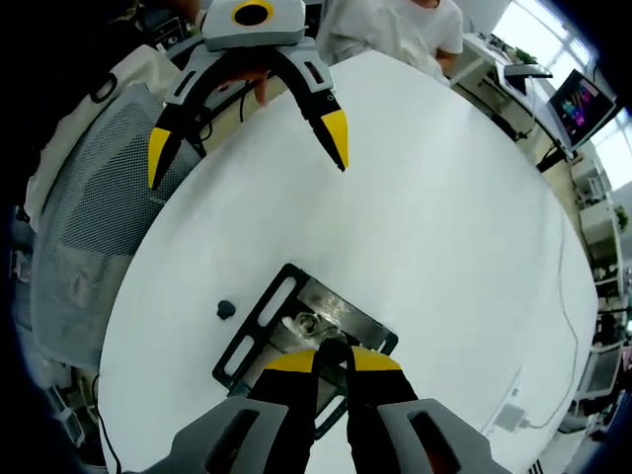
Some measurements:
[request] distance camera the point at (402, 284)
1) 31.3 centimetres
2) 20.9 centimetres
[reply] 2
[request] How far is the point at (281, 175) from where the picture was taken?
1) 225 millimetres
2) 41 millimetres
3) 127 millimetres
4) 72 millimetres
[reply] 1
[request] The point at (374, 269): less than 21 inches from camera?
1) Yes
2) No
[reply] 1
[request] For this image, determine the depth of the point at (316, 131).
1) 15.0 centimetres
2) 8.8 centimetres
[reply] 1
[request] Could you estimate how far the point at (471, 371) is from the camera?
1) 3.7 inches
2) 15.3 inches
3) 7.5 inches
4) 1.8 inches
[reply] 3
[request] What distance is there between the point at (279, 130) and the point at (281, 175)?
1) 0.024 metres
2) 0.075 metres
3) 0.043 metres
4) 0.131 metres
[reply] 2
